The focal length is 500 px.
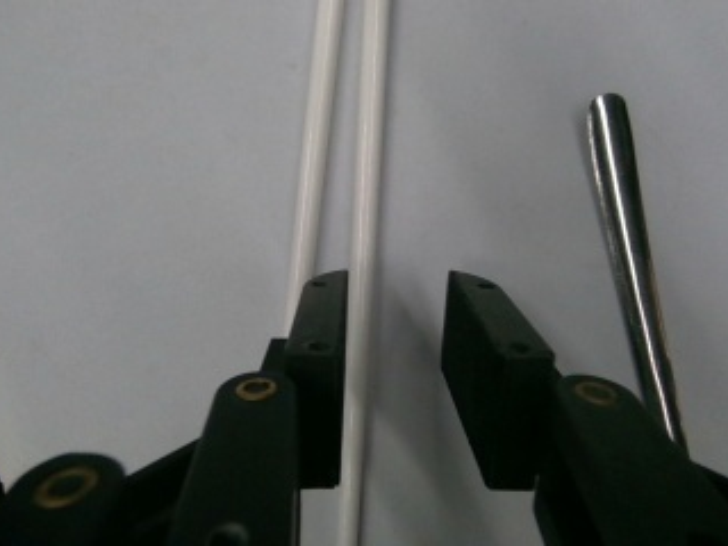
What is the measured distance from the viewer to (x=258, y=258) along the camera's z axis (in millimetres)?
125

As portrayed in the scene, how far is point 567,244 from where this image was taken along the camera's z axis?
0.122 metres

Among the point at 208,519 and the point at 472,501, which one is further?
the point at 472,501

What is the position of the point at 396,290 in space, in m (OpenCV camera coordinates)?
(0.008, 0.004, 0.123)

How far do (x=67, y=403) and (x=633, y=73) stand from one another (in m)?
0.166

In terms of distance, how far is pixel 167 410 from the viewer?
12.3 centimetres

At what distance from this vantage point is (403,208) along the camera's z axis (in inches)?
4.92

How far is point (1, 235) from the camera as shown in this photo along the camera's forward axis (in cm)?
13.0

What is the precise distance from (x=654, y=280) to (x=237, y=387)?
0.332 ft

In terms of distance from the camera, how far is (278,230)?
0.413 feet

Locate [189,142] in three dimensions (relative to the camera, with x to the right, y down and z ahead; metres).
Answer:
(-0.046, -0.035, 0.129)

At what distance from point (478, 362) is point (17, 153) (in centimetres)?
13.5

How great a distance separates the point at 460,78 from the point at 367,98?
2.4cm

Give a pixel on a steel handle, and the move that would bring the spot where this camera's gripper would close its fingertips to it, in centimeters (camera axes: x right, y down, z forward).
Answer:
(631, 244), offset (5.9, -1.3, 0.7)

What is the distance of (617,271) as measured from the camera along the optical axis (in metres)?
0.120

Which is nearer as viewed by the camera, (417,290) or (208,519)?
(208,519)

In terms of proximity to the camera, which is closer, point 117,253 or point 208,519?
point 208,519

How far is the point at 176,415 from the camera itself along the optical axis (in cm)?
12.2
